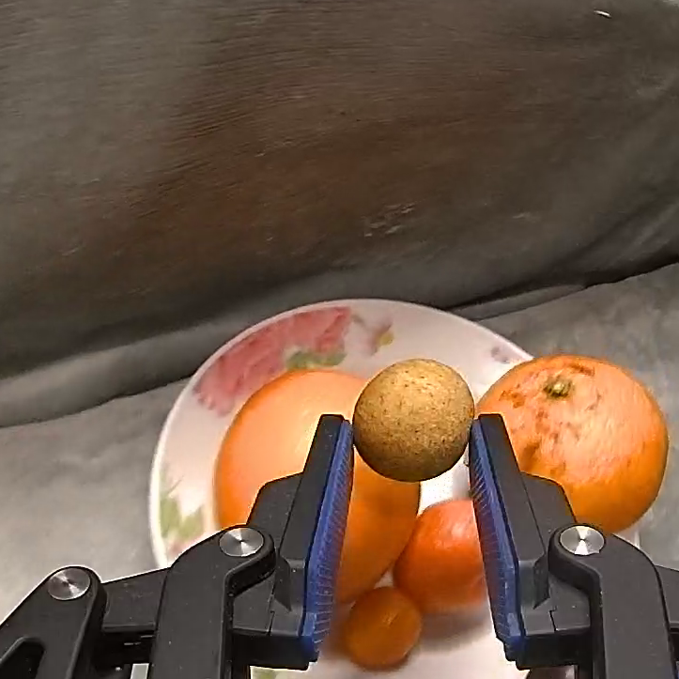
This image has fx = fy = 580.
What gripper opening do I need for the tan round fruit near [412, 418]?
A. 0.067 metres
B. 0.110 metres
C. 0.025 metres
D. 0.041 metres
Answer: C. 0.025 metres
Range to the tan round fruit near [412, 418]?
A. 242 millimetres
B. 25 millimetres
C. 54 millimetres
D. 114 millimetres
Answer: D. 114 millimetres
